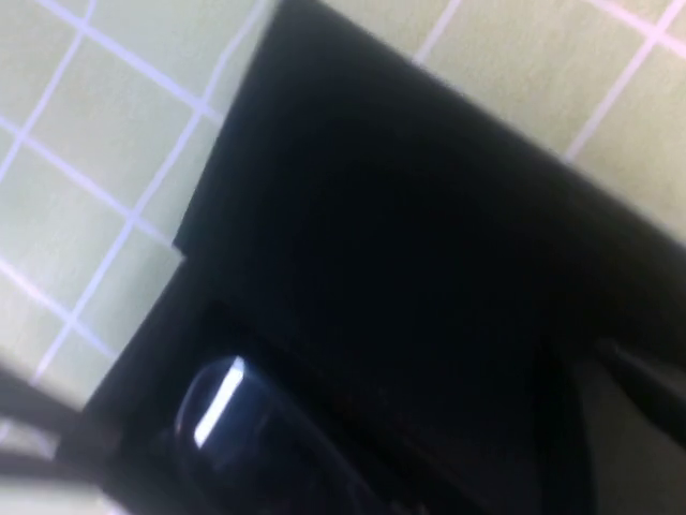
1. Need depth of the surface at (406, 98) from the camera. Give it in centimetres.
Approx. 17.5 centimetres.
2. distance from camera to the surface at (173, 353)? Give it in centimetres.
Approx. 18.5 centimetres.
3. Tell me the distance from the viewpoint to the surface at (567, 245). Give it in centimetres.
Approx. 15.8 centimetres.
